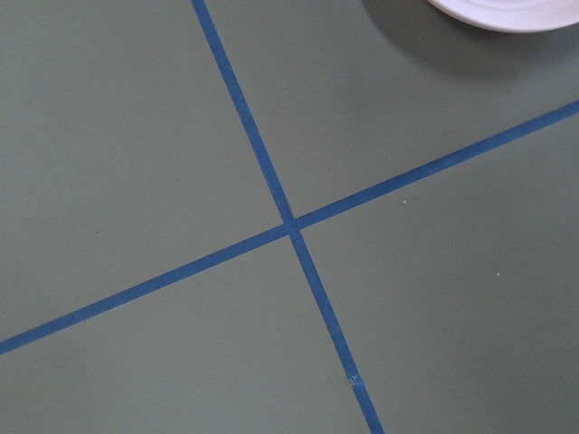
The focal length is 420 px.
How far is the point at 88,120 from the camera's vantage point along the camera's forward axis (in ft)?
1.141

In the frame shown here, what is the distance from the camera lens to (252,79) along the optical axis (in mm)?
345

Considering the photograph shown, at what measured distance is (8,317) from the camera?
348 millimetres

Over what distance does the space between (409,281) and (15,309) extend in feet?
1.069

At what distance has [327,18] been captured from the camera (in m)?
0.344

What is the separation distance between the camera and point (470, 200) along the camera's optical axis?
0.342m

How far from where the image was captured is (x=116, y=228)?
34.7 cm

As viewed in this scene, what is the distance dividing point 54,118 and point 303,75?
209mm

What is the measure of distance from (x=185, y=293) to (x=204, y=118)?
14.4 centimetres

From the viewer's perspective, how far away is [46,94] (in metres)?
0.348

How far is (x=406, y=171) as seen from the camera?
1.126 feet

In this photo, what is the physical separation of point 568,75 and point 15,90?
0.455 m

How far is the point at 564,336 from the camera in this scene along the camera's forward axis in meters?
0.340

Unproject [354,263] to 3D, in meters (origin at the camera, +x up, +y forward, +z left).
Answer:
(-0.036, 0.344, -0.052)

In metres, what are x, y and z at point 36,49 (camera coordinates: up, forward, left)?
(0.142, 0.349, 0.211)

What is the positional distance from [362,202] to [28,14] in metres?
0.319

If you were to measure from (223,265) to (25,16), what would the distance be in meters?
0.265

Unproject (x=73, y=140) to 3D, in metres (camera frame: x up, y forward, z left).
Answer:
(0.065, 0.348, 0.179)
